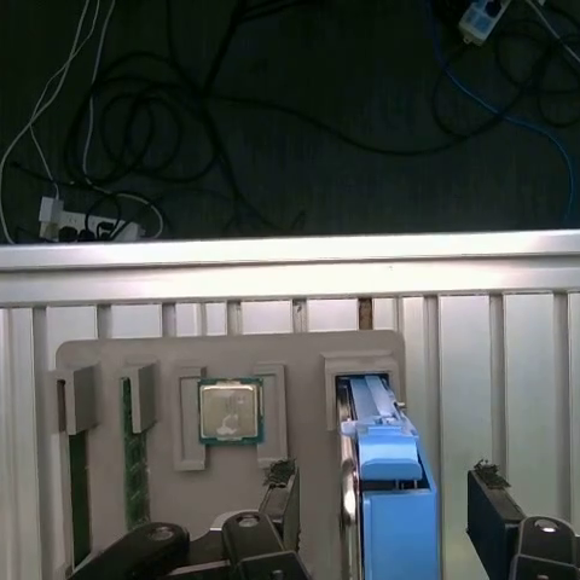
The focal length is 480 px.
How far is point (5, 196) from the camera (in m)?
1.10
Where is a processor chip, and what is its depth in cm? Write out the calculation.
Location: (230, 401)
Edge pixels: (229, 380), (231, 443)
Size in the image = √((231 − 229)² + (443 − 380)²) = 63 px
True size ≈ 3.6 cm
Depth = focal length × true size ÷ size in the image = 480 × 3.6 ÷ 63 = 27.4 cm
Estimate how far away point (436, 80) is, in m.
1.08
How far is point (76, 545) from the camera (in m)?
0.27
